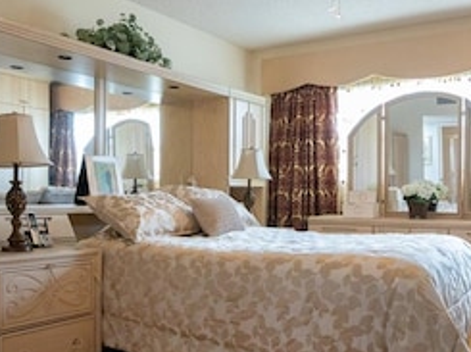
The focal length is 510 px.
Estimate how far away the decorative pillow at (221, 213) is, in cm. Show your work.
Edge pixels: (190, 198), (245, 227)
Real size ≈ 39.1 cm
Size in the image = √((245 - 190)² + (227 - 198)²) = 62 px
Distance = focal length · real size / size in the image = 510 · 39.1 / 62 = 321.6 cm
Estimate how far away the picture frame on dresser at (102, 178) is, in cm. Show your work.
Edge pixels: (104, 155), (104, 195)
Real size ≈ 28.3 cm
Size in the image = 195 - 155 = 40 px
Distance = focal length · real size / size in the image = 510 · 28.3 / 40 = 360.8 cm
